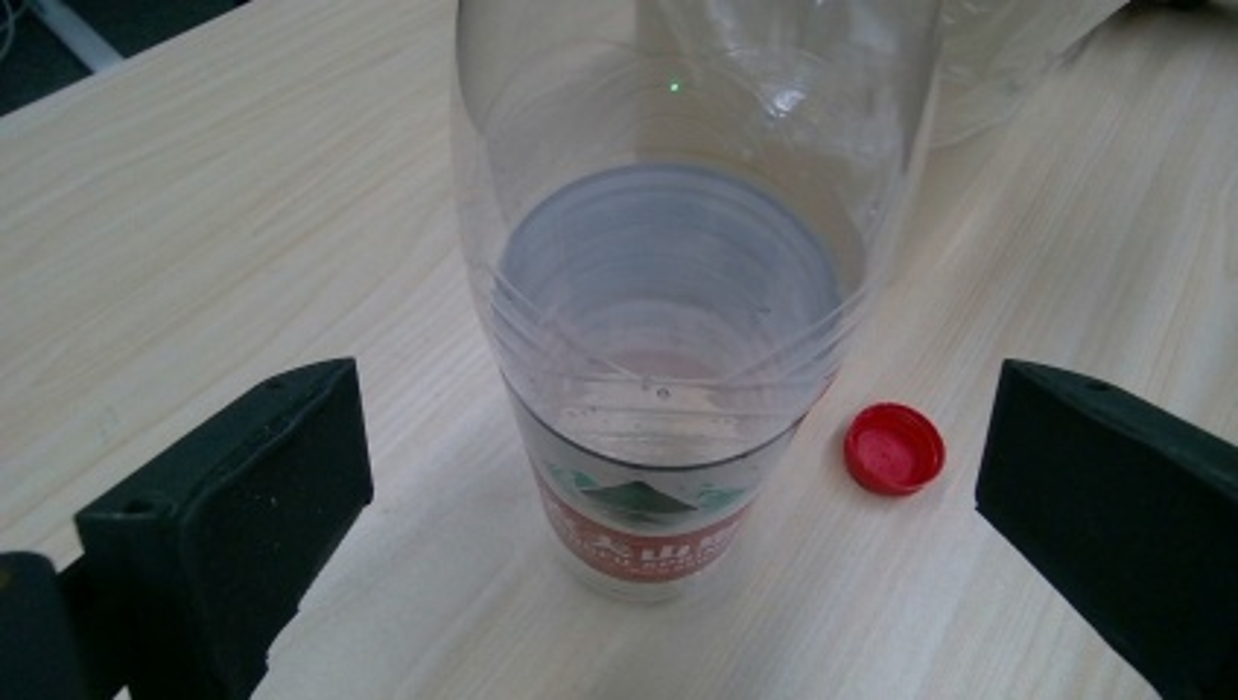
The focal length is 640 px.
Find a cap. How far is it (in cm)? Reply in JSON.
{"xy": [894, 447], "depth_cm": 23.2}
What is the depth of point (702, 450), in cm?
10.1
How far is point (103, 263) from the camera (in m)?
0.279
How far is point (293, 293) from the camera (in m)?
0.272
